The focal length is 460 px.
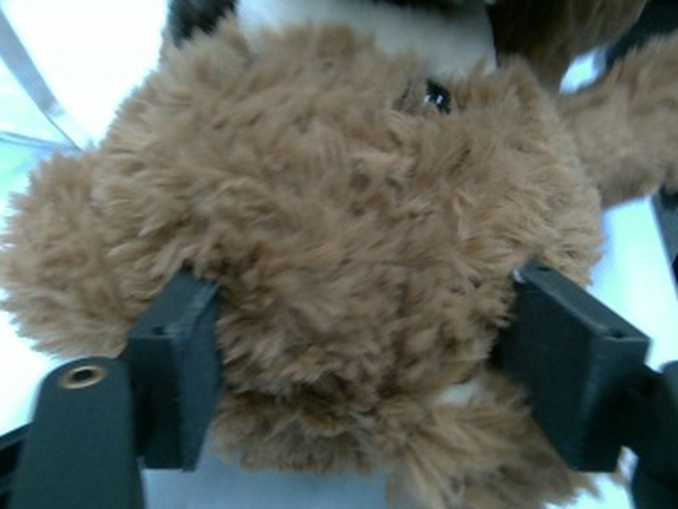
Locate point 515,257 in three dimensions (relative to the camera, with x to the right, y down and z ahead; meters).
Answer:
(0.033, 0.001, 0.088)

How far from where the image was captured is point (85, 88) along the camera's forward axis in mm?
291

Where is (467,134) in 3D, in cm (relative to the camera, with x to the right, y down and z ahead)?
(2.5, -2.4, 9.1)

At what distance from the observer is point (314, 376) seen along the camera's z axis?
8.0cm

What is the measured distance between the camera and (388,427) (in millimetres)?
83

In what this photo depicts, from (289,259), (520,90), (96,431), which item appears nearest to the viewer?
(96,431)

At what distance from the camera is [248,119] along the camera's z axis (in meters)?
0.09

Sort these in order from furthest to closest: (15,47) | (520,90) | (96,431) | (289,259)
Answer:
(15,47) > (520,90) > (289,259) > (96,431)

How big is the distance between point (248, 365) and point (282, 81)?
0.187 feet

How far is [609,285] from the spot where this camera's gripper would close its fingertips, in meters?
0.14

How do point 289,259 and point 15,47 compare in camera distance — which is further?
point 15,47

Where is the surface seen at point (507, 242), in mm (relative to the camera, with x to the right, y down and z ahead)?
(32, -2, 88)

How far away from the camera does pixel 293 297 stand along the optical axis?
7.9 cm

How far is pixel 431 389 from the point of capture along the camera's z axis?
85 millimetres

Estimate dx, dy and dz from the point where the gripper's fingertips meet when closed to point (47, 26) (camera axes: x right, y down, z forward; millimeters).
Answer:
(-238, -188, 239)

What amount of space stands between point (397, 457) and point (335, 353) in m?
0.02

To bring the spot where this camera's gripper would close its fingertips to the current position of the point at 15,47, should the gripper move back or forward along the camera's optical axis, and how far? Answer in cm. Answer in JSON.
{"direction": "forward", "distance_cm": 7.9}

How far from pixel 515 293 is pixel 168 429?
64mm

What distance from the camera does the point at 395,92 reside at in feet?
0.31

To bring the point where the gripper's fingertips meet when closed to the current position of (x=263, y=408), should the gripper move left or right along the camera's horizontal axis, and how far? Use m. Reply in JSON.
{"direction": "left", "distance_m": 0.020}

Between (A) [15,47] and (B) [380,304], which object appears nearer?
(B) [380,304]

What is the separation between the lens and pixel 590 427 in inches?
2.79

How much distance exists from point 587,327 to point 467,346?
0.070 feet

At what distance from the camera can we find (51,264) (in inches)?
3.43

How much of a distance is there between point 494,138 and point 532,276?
29 mm

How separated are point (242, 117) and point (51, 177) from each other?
0.155 ft
